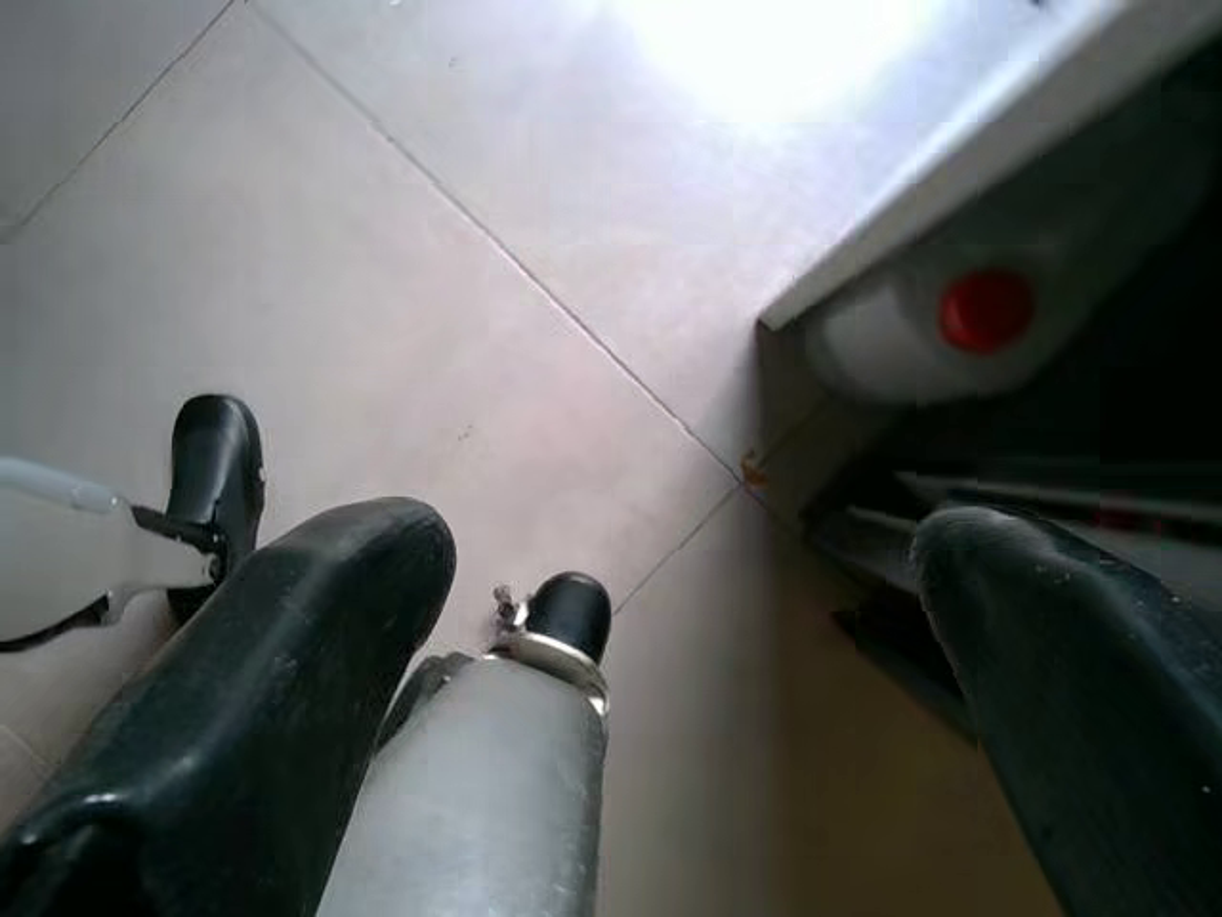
the red cap depth (from camera) (millimeters) = 397
